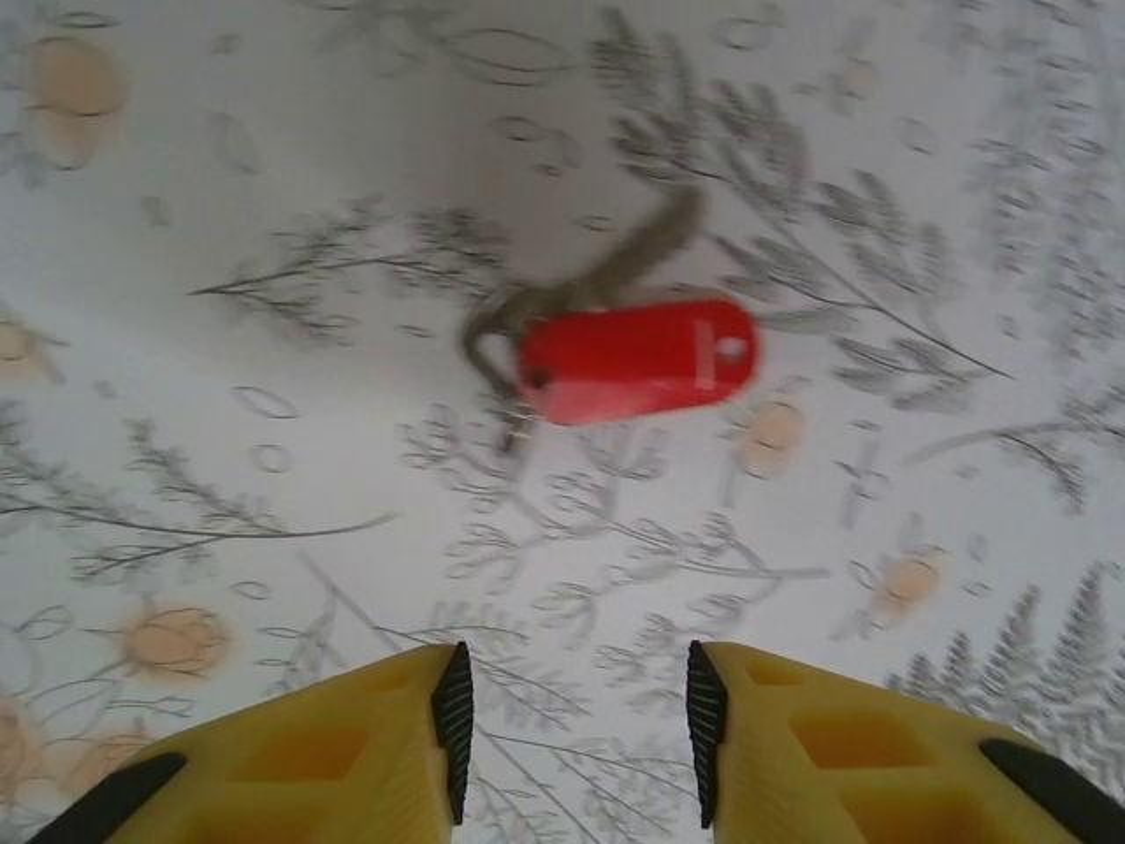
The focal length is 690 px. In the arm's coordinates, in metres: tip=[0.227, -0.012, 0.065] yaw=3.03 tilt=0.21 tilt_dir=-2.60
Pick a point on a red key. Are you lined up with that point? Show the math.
Red key: pixel (642, 361)
Where the gripper would land: (535, 506)
Gap right in the picture ≈ 0.022 m
Gap up in the picture ≈ 0.032 m
Picture right, in the arm's axes = (cos(yaw), sin(yaw)) = (cos(3.03), sin(3.03)) = (-0.994, 0.111)
Picture up, in the arm's axes = (-sin(yaw), cos(yaw)) = (-0.111, -0.994)
Move = gap right × picture right + gap up × picture up = 0.022 × (-0.994, 0.111) + 0.032 × (-0.111, -0.994) = (-0.025, -0.029) m
New position = tip + move = (0.227, -0.012) + (-0.025, -0.029) = (0.202, -0.041) m
Distance to move = √((-0.025)² + (-0.029)²) = 0.038 m
Lined up (within 0.02 m)? 0.038 ≥ 0.02, so no
